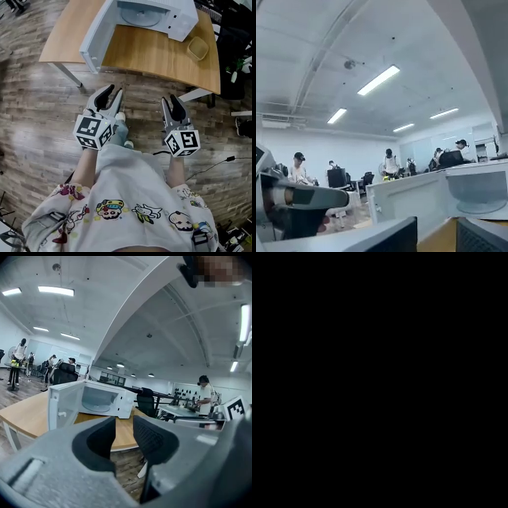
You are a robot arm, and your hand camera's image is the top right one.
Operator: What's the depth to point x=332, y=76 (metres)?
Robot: roughly 3.717 metres
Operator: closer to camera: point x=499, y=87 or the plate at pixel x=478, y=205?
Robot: the plate at pixel x=478, y=205
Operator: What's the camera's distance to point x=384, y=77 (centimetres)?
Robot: roughly 280.2 centimetres
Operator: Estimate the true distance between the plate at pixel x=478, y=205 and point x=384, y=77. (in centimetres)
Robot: roughly 274.0 centimetres
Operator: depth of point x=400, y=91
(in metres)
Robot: roughly 4.308 metres
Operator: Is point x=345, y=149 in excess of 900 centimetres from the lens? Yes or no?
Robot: no
